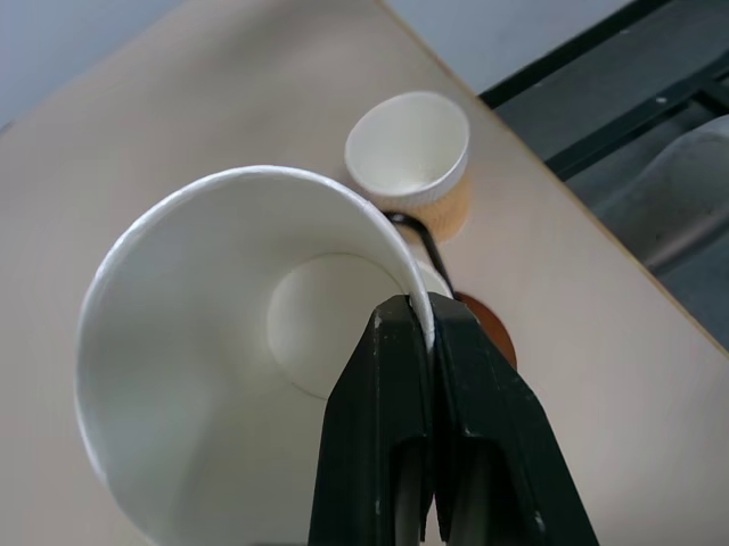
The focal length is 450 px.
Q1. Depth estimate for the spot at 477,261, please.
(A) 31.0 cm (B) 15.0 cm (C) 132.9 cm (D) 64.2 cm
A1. A

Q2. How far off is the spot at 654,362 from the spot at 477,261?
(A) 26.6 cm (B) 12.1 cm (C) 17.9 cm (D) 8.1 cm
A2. B

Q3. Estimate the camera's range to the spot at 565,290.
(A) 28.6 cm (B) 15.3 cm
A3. A

